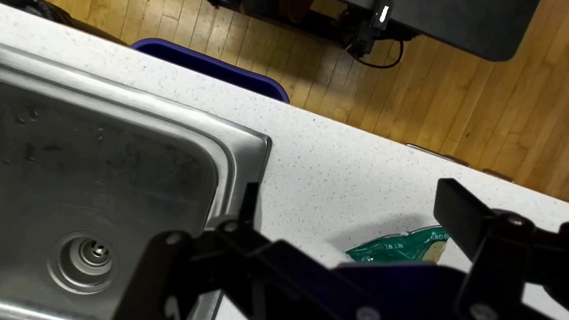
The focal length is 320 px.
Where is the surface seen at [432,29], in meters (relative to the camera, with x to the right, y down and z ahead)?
(0.199, -0.174, 0.444)

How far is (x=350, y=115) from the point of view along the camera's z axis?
4.158 feet

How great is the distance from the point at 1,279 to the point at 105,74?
0.44m

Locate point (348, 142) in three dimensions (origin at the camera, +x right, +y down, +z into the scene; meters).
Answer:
(0.074, -0.017, 0.393)

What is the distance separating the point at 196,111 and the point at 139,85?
2.73 inches

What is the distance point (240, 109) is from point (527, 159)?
141.6 cm

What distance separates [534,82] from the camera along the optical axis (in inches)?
50.03

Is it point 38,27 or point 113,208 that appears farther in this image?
point 113,208

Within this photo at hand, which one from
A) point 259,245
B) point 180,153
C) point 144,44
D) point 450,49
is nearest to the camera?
point 259,245

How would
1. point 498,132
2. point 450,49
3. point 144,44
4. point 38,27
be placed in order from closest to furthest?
point 38,27 < point 144,44 < point 450,49 < point 498,132

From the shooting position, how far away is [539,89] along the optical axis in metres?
1.28

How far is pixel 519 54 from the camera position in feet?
4.08

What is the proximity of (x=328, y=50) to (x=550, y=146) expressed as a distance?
992 millimetres

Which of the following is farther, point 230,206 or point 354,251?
point 230,206

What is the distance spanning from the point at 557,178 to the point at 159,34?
168.2 centimetres

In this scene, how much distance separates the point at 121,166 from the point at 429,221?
1.506ft

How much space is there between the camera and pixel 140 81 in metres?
0.36

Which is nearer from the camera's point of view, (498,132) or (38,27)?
(38,27)

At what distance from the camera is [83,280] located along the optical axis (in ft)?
1.85

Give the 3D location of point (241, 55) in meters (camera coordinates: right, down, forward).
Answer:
(-0.171, -0.371, 1.196)

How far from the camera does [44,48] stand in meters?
0.35

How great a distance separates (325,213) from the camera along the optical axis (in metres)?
0.41

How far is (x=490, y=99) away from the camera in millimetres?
1276
